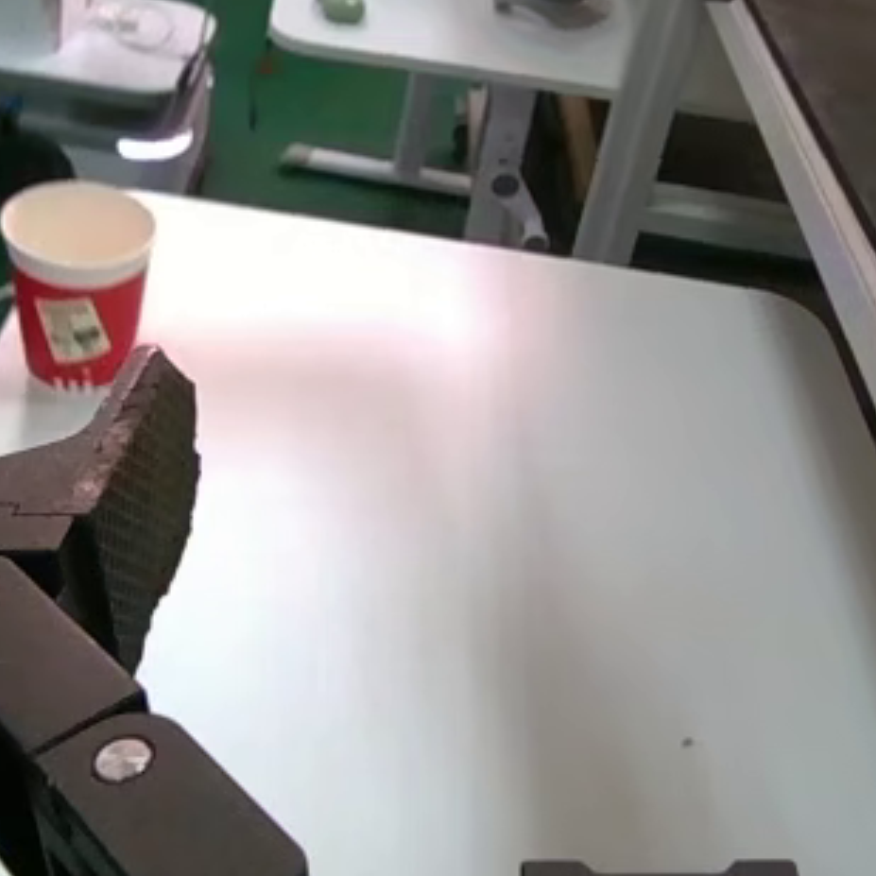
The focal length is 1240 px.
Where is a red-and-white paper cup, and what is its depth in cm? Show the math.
Position in the image: (75, 276)
Edge pixels: (76, 180), (76, 386)
Apparent span = 386 − 180 = 206 px
Real span ≈ 12.7 cm
Distance from the camera = focal length × real span / apparent span = 1240 × 12.7 / 206 = 76.4 cm
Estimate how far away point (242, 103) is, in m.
2.986
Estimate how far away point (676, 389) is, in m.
0.869
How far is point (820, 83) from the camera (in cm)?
77.7
